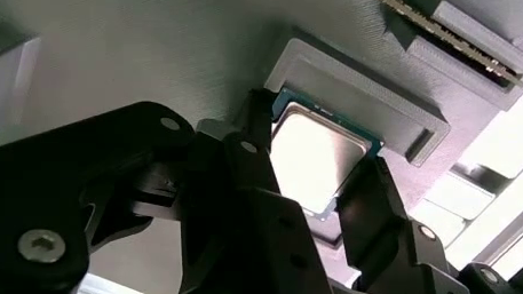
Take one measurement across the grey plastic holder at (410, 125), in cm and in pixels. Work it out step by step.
Real size ≈ 5.7 cm
Edge pixels: (279, 57), (440, 142)
Size in the image = √((440 - 279)² + (142 - 57)²) = 182 px
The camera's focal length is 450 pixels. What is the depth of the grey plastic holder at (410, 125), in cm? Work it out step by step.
Distance = focal length × real size / size in the image = 450 × 5.7 / 182 = 14.1 cm
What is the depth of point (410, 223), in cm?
12.2
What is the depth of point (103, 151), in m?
0.090
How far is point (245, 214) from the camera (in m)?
0.088
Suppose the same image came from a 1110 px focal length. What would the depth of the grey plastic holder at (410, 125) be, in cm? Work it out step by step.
Distance = focal length × real size / size in the image = 1110 × 5.7 / 182 = 34.8 cm
